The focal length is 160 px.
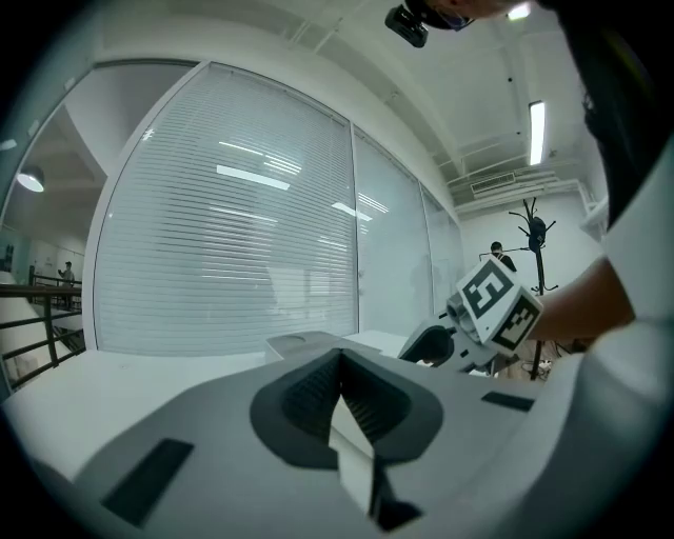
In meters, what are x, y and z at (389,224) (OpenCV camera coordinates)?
(0.374, -0.325, 1.090)

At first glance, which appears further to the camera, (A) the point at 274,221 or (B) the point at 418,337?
(A) the point at 274,221

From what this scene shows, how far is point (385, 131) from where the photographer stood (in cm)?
135.7

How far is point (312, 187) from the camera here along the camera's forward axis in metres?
0.728

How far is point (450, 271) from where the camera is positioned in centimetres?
200.6

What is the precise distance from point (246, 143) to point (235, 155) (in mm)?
91

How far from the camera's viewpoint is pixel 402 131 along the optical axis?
5.549 ft

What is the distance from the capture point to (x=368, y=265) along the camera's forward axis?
2.932 ft

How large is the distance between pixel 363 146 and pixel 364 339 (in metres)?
1.343

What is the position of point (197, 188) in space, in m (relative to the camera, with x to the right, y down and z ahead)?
(-0.500, -0.290, 0.423)

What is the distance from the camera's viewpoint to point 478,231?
103.85 inches

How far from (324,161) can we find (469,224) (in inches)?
140.31

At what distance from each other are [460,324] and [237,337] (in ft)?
2.016

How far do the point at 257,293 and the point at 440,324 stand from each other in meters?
0.559

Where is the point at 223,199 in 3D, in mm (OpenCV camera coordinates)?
(-418, -260, 485)

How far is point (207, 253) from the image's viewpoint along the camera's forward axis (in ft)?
1.466

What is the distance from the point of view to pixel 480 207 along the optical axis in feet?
8.049

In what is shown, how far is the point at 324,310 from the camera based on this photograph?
70.6 centimetres

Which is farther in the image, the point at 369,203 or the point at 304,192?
the point at 369,203

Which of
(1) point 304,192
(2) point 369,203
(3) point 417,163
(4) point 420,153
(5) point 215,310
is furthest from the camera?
(4) point 420,153

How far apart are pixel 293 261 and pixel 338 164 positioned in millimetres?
667

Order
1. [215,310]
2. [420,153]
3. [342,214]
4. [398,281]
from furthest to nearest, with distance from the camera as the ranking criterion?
1. [420,153]
2. [398,281]
3. [342,214]
4. [215,310]
